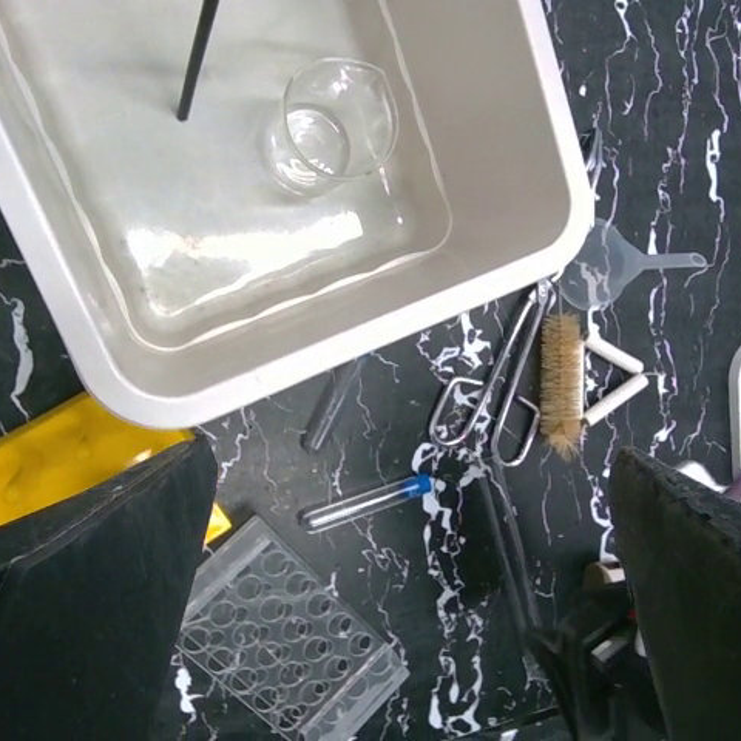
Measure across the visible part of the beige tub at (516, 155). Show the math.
Physical span ≈ 22.0 cm
Edges: (3, 214), (592, 214)
Span in the image = 592 - 3 = 589 px
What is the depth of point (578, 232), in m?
0.286
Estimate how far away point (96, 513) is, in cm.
10.0
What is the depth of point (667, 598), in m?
0.114
